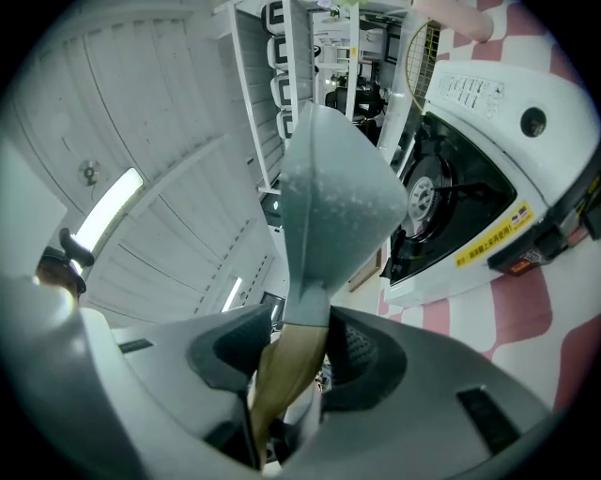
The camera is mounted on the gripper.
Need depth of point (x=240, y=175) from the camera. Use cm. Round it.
257 cm

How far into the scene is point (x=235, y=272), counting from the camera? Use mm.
3107 mm

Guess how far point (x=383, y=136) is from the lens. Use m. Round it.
1.11 m

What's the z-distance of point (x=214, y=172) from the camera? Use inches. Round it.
77 in

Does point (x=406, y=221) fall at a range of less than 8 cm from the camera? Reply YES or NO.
NO

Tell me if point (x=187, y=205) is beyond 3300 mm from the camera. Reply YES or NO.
NO

